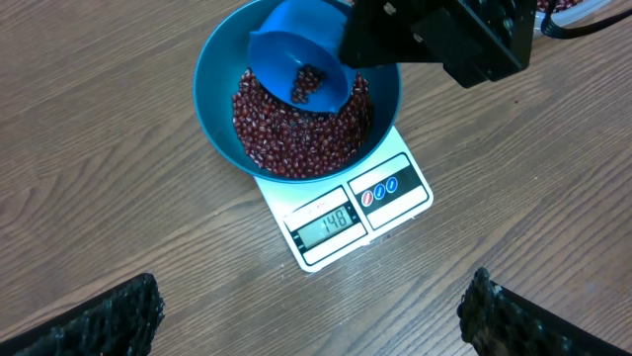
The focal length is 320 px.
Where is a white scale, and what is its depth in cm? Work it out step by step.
Location: (337, 212)
Edge pixels: (279, 227), (413, 159)
Size in pixels = √((413 − 279)² + (227 − 159)²) = 150 px
Real size ≈ 15.3 cm
Distance from the camera = focal length × real size / size in pixels = 320 × 15.3 / 150 = 32.6 cm
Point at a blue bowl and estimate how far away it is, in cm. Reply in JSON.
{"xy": [222, 62], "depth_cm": 28.8}
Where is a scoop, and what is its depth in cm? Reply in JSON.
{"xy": [283, 52], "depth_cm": 26.1}
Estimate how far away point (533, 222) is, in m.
0.337
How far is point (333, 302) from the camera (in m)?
0.319
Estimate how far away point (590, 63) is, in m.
0.376
